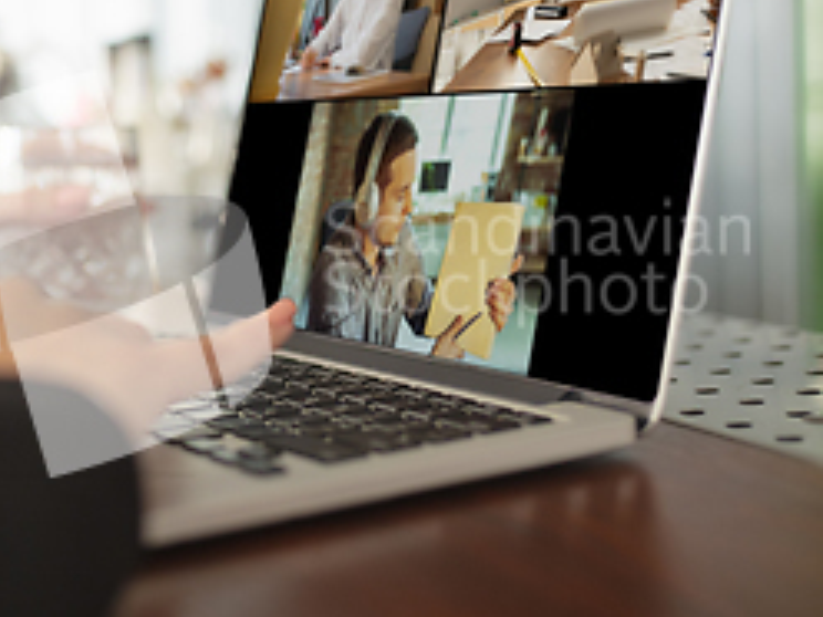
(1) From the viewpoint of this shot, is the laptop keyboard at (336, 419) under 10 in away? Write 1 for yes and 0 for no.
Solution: 0
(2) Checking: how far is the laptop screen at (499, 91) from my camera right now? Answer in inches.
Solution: The laptop screen at (499, 91) sits about 26.5 in away.
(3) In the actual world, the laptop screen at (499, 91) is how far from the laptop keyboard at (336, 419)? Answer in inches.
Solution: ~6.4 in
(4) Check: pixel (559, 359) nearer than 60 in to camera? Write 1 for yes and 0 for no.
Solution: 1
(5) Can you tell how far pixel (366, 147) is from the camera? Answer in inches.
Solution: Somewhere near 28.7 in.
